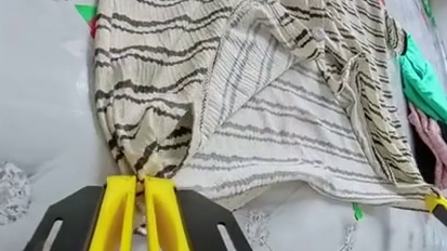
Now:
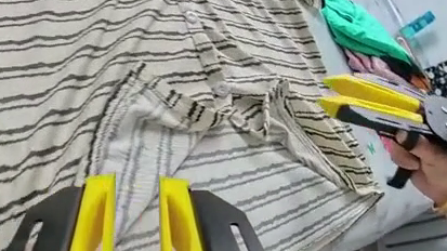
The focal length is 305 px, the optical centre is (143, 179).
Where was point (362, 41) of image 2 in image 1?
[426, 100]
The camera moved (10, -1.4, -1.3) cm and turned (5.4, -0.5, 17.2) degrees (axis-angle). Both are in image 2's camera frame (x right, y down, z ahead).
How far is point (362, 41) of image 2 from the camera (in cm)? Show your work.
In image 1: (426, 100)
Lens distortion: too large to triangulate
Depth ≈ 57.5 cm
